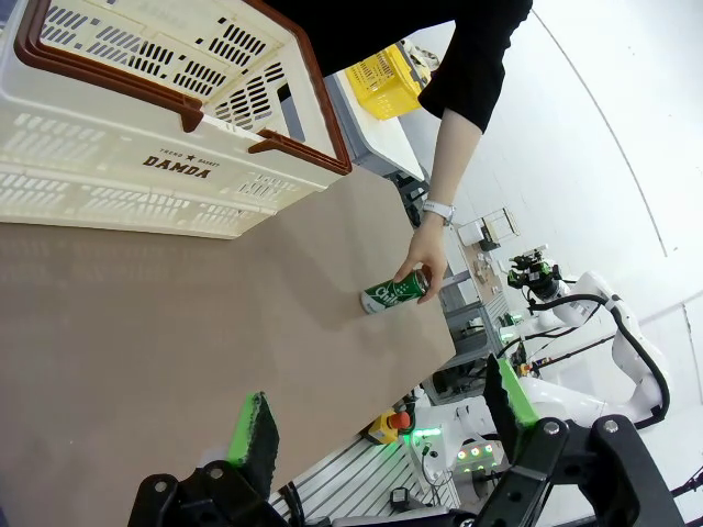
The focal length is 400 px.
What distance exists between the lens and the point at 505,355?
2557 mm

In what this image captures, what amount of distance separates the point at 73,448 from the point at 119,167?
25.1cm

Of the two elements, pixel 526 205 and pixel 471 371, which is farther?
pixel 526 205

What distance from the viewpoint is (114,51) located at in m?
0.40

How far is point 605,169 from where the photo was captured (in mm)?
3741

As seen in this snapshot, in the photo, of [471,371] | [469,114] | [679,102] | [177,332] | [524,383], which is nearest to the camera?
[177,332]

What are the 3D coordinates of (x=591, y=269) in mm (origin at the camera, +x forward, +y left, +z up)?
(3878, -2635, 3)

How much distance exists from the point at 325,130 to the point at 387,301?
0.41m

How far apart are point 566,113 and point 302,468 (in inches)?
185.38

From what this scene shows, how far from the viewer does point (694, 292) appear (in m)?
3.27

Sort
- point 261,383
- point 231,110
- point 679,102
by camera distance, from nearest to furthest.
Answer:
1. point 261,383
2. point 231,110
3. point 679,102

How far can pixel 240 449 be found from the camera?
109 millimetres

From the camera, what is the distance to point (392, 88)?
1282mm

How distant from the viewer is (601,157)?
3754 millimetres

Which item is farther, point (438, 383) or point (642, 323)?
point (642, 323)

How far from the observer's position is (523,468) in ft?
0.27

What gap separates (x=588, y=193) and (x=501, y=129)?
1.26m

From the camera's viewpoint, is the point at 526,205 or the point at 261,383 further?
the point at 526,205

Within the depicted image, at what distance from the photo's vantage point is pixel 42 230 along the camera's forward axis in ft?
1.01

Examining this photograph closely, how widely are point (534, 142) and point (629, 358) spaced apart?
391.2cm

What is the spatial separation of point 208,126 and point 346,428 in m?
0.50

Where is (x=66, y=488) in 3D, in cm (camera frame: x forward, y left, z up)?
(24.3, 24.8, -18.9)

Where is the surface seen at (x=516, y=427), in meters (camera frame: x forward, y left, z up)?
(0.104, -0.048, -0.046)
